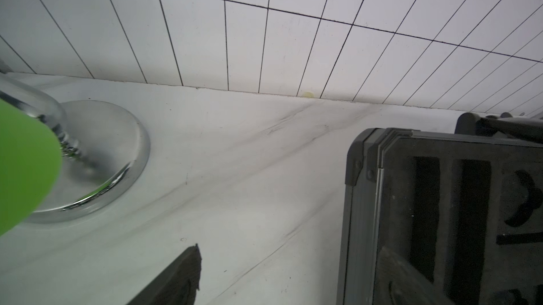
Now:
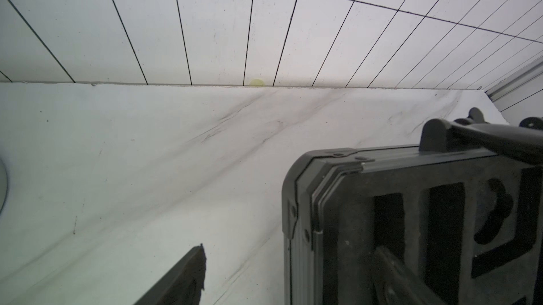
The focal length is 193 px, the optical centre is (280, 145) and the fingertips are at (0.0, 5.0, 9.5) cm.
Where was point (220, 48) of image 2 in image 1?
[285, 66]
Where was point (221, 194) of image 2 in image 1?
[281, 174]
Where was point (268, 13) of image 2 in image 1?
[325, 42]
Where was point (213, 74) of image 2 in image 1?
[276, 86]
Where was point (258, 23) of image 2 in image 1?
[317, 48]
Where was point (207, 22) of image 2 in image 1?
[281, 47]
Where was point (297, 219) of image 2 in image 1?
[362, 168]
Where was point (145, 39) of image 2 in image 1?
[237, 58]
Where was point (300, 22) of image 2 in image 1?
[349, 49]
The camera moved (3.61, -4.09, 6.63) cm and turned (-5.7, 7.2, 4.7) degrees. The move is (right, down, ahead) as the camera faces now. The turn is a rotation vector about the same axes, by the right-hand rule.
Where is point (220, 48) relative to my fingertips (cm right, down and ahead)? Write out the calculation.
Match in image 1: (285, 66)
Lens distortion: small
With the camera's turn undone = (285, 66) rotated by (5.7, -7.2, -4.7) degrees = (253, 43)
Disparity in x = 253 - 220 = 33 px
Pixels from centre = 253 - 280 = -27 px
Depth = (focal length · move right - pixels from centre · move ahead) / disparity = (193 · 3.61 - (-27) · 6.63) / 33 = (696.73 - (-179.01)) / 33 = 875.74 / 33 = 26.5 cm
Right of the camera ≈ -8.3 cm
Down from the camera ≈ -12.5 cm
From the fingertips = (right, down, depth) - fingertips = (-8.3, -12.5, 26.5) - (0.0, 5.0, 9.5) = (-8.3, -17.5, 17.0) cm
Between the fingers? no
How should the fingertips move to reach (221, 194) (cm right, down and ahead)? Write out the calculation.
Match in image 1: (281, 174)
Lens distortion: small
With the camera's turn undone = (281, 174) rotated by (5.7, -7.2, -4.7) degrees = (258, 156)
Disparity in y = 156 - 194 = -38 px
Pixels from centre = 156 - 145 = 11 px
Depth = (focal length · move down - pixels from centre · move ahead) / disparity = (193 · (-4.09) - 11 · 6.63) / (-38) = (-789.37 - 72.93) / (-38) = -862.3 / (-38) = 22.7 cm
Right of the camera ≈ -7.0 cm
Down from the camera ≈ 5.5 cm
From the fingertips = (right, down, depth) - fingertips = (-7.0, 5.5, 22.7) - (0.0, 5.0, 9.5) = (-7.0, 0.5, 13.2) cm
Between the fingers? no
